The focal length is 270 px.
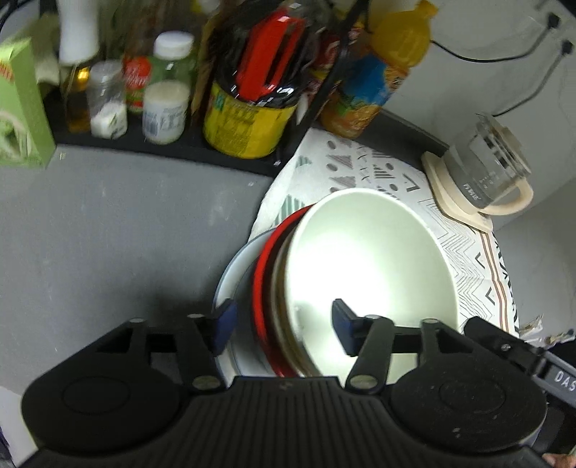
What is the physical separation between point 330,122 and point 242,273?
1.035 feet

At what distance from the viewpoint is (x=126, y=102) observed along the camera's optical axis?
0.864 feet

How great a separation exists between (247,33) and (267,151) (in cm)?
14.3

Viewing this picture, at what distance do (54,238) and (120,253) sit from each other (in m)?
0.084

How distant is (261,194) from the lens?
321mm

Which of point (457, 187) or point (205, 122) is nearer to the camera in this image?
point (205, 122)

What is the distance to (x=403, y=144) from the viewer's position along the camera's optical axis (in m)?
0.496

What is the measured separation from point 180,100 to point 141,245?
0.163 m

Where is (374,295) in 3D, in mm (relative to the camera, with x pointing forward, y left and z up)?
(210, -73, -45)

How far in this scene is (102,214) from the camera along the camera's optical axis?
9.32 inches

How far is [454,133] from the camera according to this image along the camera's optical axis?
1.666ft

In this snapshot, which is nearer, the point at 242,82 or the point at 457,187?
the point at 242,82

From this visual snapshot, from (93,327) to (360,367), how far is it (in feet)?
0.774

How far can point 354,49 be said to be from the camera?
315 mm

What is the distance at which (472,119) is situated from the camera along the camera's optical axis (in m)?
0.462

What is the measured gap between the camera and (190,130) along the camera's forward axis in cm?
30.5

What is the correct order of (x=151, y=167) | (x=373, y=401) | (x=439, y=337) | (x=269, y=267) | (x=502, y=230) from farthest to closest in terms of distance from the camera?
(x=502, y=230) → (x=151, y=167) → (x=269, y=267) → (x=439, y=337) → (x=373, y=401)

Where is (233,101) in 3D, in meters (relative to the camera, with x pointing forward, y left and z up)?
(0.239, 0.052, 0.138)

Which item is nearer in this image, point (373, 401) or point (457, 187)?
point (373, 401)

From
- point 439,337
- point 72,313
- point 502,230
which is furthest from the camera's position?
point 502,230

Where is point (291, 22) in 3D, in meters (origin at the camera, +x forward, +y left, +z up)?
(0.171, -0.005, 0.183)

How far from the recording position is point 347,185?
0.380 m

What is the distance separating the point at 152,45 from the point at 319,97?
0.194m
